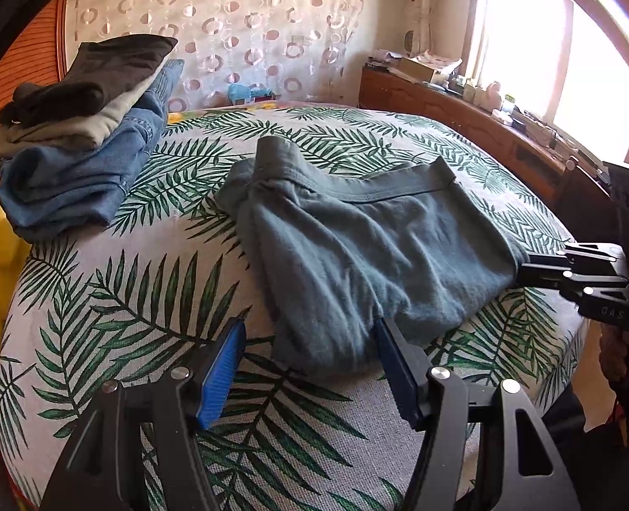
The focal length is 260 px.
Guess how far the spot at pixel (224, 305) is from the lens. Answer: about 5.2 inches
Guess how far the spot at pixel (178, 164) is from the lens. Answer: about 9.1 inches
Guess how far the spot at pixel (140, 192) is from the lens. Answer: about 7.7 inches
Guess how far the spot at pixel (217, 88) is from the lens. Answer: about 61.0 inches
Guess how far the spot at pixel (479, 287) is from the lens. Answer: about 5.7 inches
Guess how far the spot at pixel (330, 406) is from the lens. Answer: about 4.1 inches
